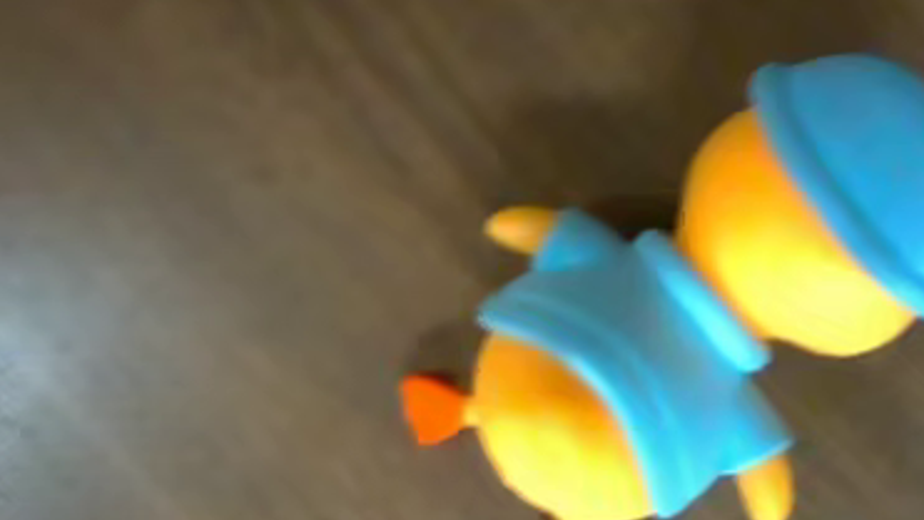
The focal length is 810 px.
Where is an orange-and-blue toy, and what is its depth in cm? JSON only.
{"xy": [843, 192], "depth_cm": 12.7}
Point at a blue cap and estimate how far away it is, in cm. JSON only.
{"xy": [877, 143], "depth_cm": 13.0}
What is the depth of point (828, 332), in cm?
14.1
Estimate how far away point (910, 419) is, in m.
0.180
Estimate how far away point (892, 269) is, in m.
0.128
